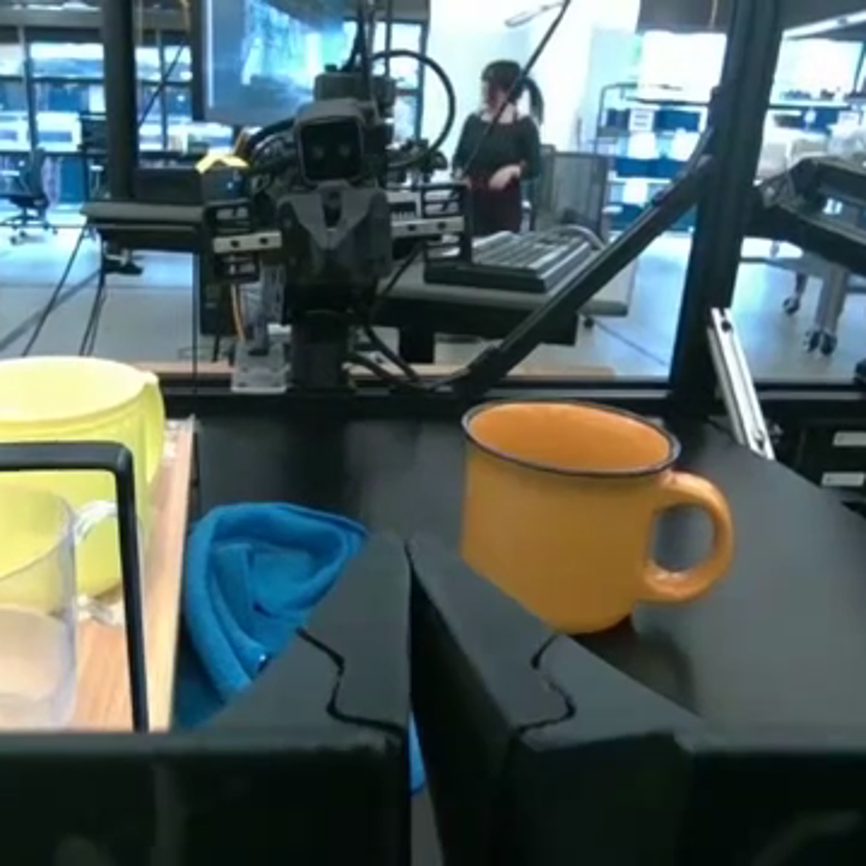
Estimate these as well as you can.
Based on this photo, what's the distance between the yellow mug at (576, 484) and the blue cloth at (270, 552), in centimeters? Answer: Somewhere around 17.0 cm.
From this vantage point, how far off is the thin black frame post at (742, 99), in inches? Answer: Roughly 25.5 in from the viewpoint.
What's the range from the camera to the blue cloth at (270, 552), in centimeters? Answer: I'd estimate 43.3 cm.
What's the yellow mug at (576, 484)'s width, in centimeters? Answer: Just about 12.8 cm.
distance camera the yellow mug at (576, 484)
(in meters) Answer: Around 0.358 m.
